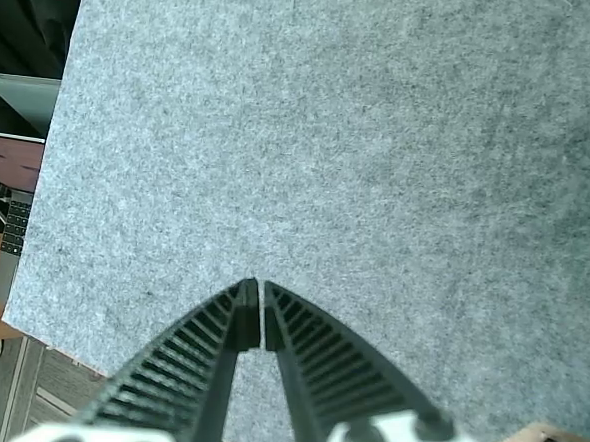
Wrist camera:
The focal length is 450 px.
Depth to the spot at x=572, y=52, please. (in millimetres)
248
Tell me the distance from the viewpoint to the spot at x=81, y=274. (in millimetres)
389
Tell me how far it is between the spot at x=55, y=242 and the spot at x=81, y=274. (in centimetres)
4.5
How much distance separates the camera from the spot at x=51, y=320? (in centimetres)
39.9
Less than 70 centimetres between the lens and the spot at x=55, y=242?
Yes
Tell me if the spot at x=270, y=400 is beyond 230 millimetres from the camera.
Yes
